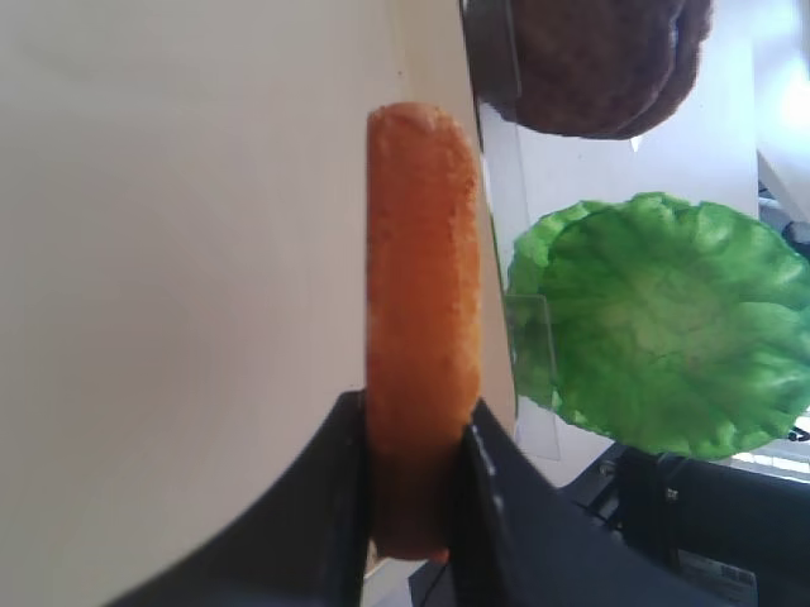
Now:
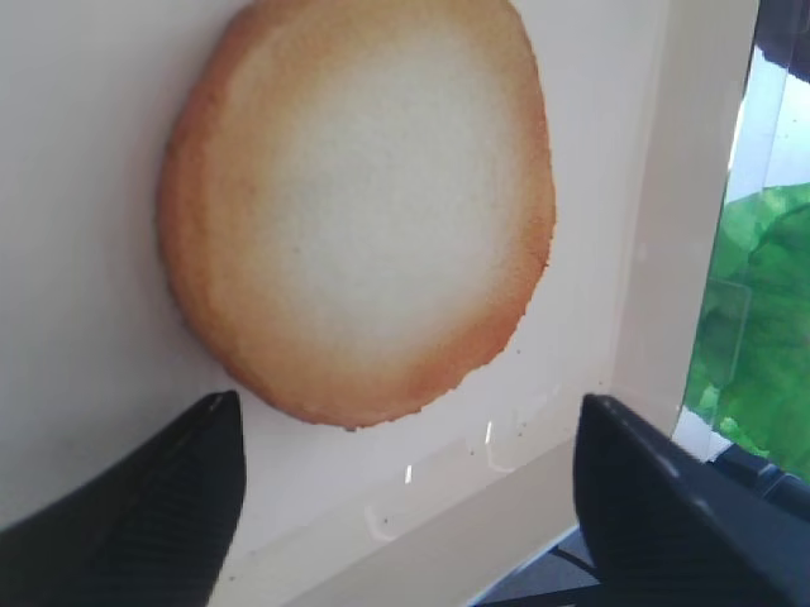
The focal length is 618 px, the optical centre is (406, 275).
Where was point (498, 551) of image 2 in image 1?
hidden
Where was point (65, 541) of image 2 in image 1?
on the gripper
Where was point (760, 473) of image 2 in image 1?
[660, 463]
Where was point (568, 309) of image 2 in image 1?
hidden
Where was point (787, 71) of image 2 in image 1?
[521, 126]
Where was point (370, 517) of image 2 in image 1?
hidden
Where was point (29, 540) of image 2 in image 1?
on the gripper
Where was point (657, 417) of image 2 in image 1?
[502, 420]
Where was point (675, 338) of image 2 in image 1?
[495, 349]
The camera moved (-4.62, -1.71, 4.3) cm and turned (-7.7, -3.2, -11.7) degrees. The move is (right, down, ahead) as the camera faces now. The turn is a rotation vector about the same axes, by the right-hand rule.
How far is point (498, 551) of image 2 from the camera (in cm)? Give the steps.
In image 1: hidden, so can't triangulate
Depth by eye ≈ 18.4 cm
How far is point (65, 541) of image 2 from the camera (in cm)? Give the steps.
In image 1: it moves with the camera, so can't triangulate
Depth by eye ≈ 7.0 cm
